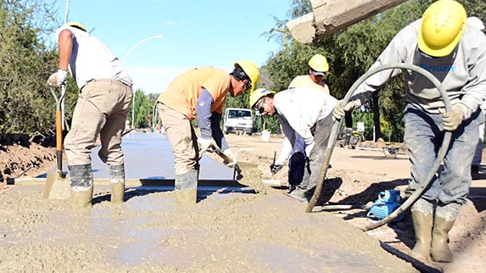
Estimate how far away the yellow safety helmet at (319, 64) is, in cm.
663.3
